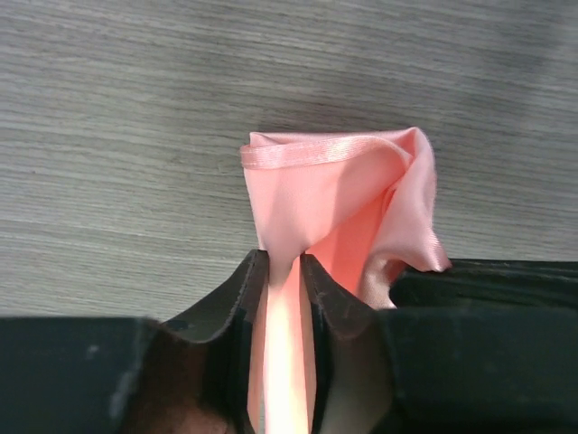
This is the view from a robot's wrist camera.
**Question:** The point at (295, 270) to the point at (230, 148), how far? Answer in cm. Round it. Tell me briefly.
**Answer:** 6 cm

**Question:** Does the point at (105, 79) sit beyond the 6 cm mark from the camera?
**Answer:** yes

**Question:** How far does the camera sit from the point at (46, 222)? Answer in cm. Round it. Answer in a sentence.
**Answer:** It's about 17 cm away.

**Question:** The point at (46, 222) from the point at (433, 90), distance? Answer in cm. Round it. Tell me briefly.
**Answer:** 19 cm

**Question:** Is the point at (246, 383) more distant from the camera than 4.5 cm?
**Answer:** yes

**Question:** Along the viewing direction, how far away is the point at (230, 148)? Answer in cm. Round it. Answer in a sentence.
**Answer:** It's about 16 cm away.

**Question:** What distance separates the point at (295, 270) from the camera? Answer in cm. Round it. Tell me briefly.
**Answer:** Depth: 15 cm.

